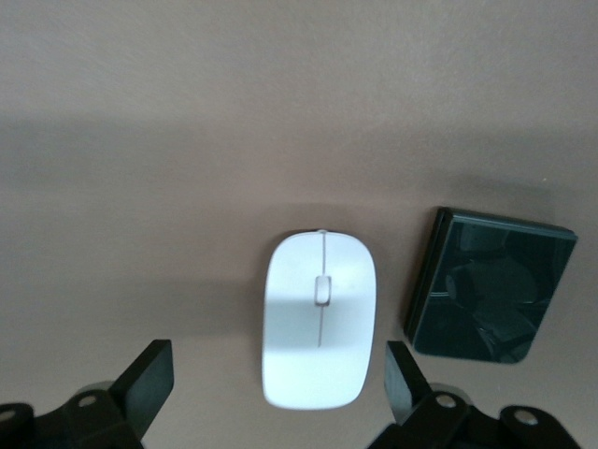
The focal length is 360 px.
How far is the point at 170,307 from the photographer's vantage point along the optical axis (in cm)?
19.7

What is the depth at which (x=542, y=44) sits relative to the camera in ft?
0.550

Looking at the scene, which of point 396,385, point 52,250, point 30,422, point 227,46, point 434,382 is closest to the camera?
point 30,422

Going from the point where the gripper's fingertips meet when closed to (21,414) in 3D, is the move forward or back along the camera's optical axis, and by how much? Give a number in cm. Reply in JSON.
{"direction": "back", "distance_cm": 6.5}

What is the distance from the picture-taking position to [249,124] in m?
0.171

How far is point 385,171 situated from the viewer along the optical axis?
18.1cm

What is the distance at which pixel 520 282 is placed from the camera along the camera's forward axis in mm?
196

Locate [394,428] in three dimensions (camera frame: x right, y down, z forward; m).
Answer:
(0.023, 0.049, 0.089)

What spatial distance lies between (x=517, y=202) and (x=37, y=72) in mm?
240

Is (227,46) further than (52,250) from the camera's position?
No

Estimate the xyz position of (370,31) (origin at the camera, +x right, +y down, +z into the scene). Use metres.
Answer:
(0.031, -0.089, 0.162)

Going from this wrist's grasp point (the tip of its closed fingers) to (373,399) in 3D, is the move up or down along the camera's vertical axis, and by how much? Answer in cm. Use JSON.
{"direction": "down", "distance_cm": 4.4}

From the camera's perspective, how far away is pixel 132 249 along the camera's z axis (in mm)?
186

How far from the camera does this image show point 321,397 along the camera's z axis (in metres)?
0.200

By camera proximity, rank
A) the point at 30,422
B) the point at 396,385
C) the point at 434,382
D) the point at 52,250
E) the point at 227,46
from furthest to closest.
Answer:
the point at 434,382, the point at 52,250, the point at 227,46, the point at 396,385, the point at 30,422

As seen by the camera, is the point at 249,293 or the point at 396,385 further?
the point at 249,293

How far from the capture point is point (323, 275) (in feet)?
0.587

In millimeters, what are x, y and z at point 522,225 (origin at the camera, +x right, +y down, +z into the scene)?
(114, -1, 186)

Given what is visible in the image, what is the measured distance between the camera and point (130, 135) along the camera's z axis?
0.555 feet

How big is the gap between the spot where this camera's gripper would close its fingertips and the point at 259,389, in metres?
0.065

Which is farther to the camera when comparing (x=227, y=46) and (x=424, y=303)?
(x=424, y=303)

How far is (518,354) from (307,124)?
180 mm

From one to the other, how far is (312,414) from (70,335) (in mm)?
149

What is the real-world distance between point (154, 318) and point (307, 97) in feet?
0.466

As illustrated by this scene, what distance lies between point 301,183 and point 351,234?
0.124 feet

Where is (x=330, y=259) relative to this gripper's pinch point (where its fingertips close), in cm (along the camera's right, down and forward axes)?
(2.4, -4.7, 1.4)

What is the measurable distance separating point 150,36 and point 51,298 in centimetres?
14.3
